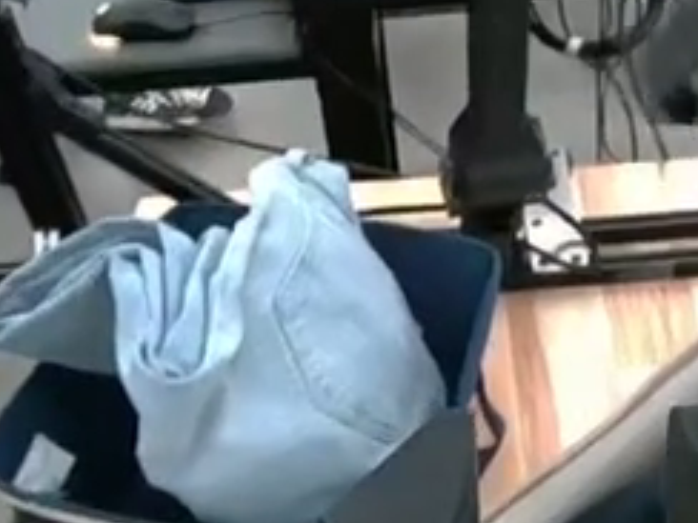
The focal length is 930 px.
Question: The point at (430, 238) is how far from the camera? No need to be exact.
Answer: That's 27 inches.

Question: What's the z-distance of the point at (87, 387) from the camera? No need to be exact.
Answer: It's roughly 27 inches from the lens.

Question: What's the depth of the point at (447, 432) in this frame? No need to be exact.
Answer: Somewhere near 4 inches.

Question: The point at (461, 470) is how far from the camera? No need to be exact.
Answer: That's 3 inches.

Question: closer one? the point at (490, 281) / the point at (215, 15)
Answer: The point at (490, 281).

Question: Estimate the distance from the camera to the point at (98, 447). No need to be exact.
Answer: About 27 inches from the camera.

Question: Distance from the point at (215, 15) to the point at (447, 432)? No need to be exact.
Answer: Approximately 46 inches.

